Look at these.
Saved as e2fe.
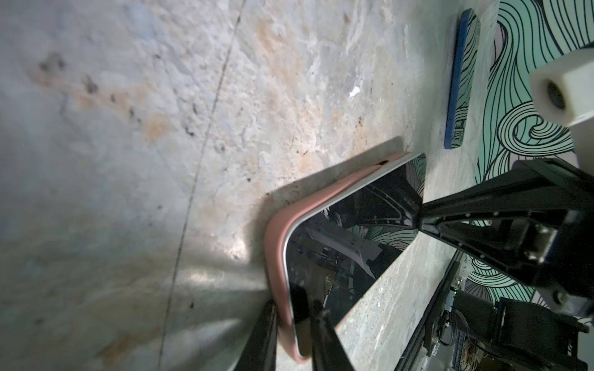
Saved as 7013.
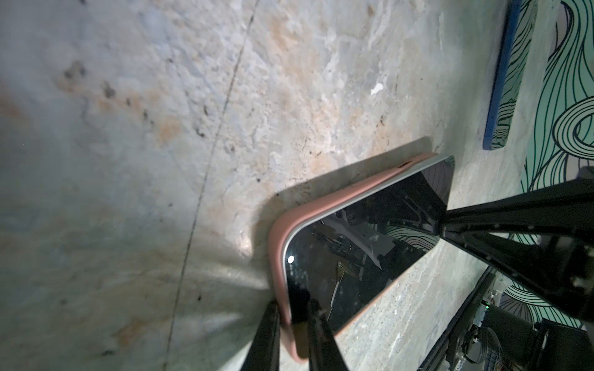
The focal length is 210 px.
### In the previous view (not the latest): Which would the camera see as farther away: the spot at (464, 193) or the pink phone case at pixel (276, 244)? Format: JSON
{"value": "spot at (464, 193)"}

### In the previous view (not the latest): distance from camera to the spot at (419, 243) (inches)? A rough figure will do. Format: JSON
{"value_in": 10}

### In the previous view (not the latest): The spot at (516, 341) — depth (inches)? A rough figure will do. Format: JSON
{"value_in": 11}

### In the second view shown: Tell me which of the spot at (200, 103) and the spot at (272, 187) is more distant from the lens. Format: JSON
{"value": "spot at (272, 187)"}

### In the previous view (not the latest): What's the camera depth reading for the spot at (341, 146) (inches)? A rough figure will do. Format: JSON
{"value_in": 5}

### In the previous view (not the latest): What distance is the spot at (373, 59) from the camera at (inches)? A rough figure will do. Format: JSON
{"value_in": 5}

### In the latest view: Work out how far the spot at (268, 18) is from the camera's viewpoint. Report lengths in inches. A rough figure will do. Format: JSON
{"value_in": 3}

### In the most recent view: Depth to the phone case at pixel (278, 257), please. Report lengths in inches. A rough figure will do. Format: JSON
{"value_in": 3}

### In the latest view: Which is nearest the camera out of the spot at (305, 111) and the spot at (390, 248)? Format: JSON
{"value": "spot at (305, 111)"}

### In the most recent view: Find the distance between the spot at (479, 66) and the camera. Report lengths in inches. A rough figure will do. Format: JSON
{"value_in": 8}

